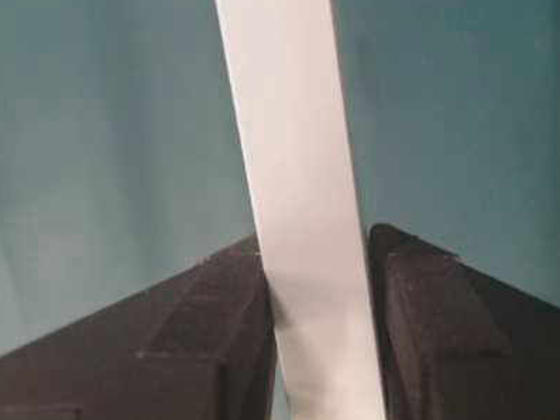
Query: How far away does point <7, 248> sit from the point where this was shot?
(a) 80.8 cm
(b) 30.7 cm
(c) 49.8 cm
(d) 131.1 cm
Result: (c) 49.8 cm
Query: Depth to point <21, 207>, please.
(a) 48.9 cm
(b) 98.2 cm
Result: (a) 48.9 cm
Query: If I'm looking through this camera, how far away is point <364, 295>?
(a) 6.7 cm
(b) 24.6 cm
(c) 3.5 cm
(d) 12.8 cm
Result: (d) 12.8 cm
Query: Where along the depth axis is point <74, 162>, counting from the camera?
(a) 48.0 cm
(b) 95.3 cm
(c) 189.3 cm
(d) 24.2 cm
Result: (a) 48.0 cm
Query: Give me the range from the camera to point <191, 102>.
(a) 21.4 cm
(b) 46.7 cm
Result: (b) 46.7 cm
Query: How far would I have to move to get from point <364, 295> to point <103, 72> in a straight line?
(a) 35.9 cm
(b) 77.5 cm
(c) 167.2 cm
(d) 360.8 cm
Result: (a) 35.9 cm
